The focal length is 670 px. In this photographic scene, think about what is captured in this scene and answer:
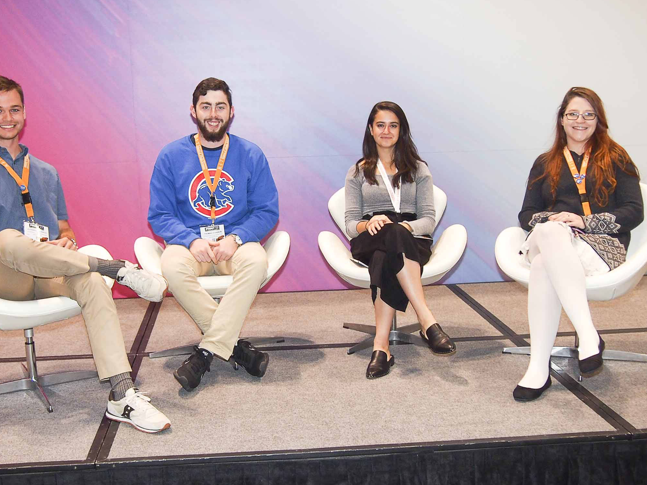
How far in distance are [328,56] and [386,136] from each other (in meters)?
1.32

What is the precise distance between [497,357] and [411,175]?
100cm

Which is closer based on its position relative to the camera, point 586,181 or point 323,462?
point 323,462

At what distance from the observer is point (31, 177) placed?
2.93 meters

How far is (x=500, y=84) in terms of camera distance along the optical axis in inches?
181

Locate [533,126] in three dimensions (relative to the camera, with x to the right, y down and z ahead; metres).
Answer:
(1.44, -0.80, 4.66)

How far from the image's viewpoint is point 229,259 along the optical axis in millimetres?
3199

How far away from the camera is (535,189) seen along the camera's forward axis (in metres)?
3.26

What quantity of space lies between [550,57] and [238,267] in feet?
9.24

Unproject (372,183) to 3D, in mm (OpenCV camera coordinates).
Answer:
(249, -299, 3395)

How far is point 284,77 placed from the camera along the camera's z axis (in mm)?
4460

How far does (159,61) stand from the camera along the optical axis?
14.3 ft

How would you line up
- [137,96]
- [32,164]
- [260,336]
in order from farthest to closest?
[137,96] → [260,336] → [32,164]

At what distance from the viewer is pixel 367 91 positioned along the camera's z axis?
14.8ft

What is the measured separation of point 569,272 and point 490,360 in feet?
2.15

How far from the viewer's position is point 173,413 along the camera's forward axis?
266 cm

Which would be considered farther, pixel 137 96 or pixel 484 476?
pixel 137 96

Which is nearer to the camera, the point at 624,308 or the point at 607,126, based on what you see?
the point at 607,126

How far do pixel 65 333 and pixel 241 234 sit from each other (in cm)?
136

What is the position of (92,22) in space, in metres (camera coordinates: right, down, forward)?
(-1.48, -1.41, 4.27)

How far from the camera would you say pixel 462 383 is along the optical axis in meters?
2.91

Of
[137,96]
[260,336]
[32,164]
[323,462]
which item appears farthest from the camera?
[137,96]

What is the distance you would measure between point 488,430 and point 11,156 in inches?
89.0
